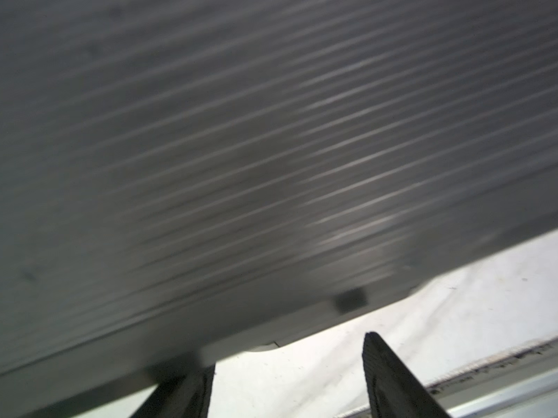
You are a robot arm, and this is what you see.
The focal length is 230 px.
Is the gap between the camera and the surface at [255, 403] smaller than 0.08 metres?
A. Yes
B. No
B
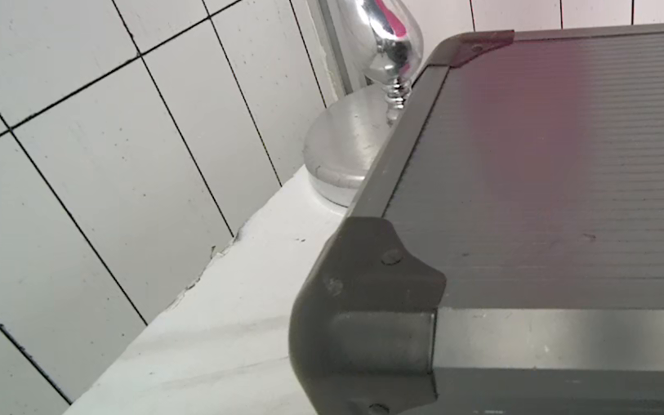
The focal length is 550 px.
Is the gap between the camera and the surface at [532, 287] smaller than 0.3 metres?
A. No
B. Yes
B
